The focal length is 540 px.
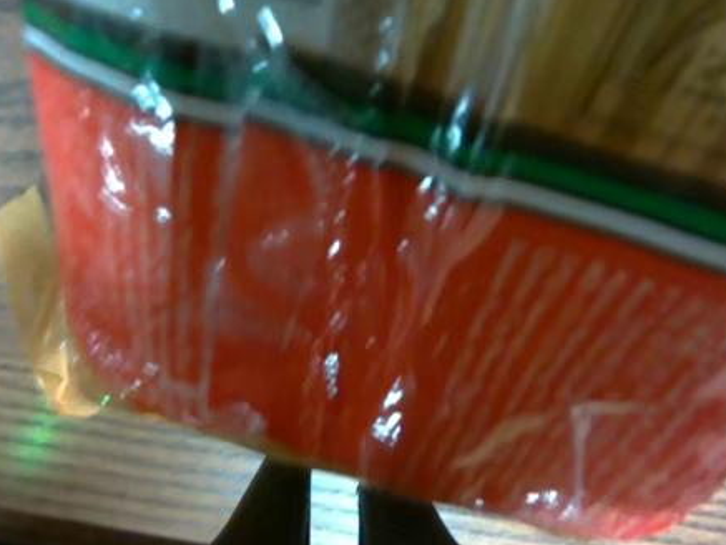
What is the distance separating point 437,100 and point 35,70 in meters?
0.050

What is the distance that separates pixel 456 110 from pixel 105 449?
10.7 centimetres

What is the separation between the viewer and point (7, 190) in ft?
0.257

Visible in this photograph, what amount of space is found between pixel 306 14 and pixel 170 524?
0.425ft

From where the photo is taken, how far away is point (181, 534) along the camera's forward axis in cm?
13.8

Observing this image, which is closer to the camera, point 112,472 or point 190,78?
point 190,78

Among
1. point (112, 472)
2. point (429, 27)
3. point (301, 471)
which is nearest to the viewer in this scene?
point (429, 27)

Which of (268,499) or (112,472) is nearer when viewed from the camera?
(268,499)

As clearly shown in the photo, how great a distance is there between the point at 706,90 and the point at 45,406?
0.410 ft

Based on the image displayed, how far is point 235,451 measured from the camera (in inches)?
4.48

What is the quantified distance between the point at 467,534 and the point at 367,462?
72mm

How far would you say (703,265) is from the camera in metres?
0.064

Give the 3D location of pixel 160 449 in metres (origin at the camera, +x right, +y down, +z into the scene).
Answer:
(-0.045, 0.039, 0.116)

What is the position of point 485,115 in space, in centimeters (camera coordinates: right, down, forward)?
(1.3, -1.6, 5.7)

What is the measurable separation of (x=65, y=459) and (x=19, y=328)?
44 millimetres

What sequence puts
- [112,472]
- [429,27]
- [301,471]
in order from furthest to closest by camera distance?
[112,472]
[301,471]
[429,27]

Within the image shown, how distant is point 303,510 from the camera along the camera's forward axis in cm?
6.6

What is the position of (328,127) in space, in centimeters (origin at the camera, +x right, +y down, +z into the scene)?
(-0.4, -1.5, 5.6)

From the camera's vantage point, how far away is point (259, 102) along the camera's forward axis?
0.055 meters

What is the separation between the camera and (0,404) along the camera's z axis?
0.111m

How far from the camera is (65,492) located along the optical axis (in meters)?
0.131

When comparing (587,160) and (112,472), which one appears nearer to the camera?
(587,160)

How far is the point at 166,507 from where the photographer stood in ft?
0.428
